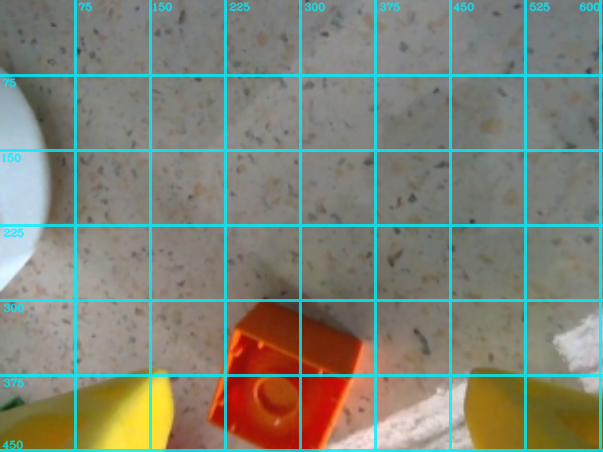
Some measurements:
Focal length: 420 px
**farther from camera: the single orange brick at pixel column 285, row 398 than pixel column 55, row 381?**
no

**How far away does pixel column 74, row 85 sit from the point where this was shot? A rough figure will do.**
12cm

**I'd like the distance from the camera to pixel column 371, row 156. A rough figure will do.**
11cm

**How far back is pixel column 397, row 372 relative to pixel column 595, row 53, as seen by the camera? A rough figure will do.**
3cm

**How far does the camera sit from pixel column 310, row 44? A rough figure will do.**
10cm

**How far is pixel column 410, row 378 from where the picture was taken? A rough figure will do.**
11cm

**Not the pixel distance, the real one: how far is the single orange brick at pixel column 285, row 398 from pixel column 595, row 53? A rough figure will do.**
11cm

